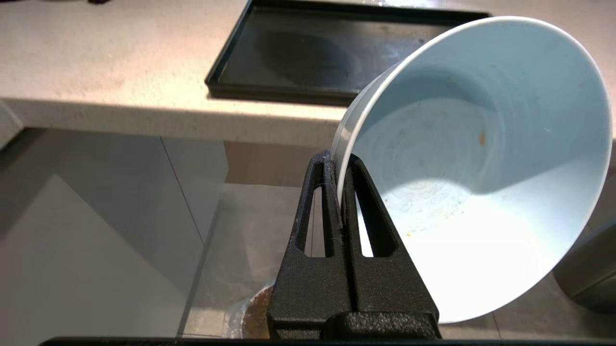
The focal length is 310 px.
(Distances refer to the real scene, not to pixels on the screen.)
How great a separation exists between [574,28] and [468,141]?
1.632 ft

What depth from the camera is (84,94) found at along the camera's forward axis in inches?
12.34

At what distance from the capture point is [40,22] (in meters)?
0.416

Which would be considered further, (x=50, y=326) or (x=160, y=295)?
(x=160, y=295)

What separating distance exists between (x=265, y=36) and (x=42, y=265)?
1.333ft

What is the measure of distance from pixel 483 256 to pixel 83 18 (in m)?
0.553

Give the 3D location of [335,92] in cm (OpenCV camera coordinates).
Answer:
(3.1, -8.4, 31.0)

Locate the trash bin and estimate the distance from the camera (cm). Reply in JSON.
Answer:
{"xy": [252, 312], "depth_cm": 70.8}

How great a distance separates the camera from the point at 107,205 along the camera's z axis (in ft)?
1.669

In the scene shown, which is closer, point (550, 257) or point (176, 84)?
point (550, 257)

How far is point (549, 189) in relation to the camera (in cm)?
17.4

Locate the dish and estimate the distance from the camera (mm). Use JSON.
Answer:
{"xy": [476, 158], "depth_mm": 199}

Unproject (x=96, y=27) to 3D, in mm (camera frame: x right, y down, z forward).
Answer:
(-278, -201, 416)

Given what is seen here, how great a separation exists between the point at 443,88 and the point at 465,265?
10.6cm

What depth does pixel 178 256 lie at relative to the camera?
809mm

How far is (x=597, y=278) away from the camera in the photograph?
943 mm

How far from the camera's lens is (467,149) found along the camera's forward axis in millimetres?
197

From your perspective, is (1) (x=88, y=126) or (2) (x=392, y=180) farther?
(1) (x=88, y=126)

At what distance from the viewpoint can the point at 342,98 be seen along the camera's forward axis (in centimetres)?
31.1
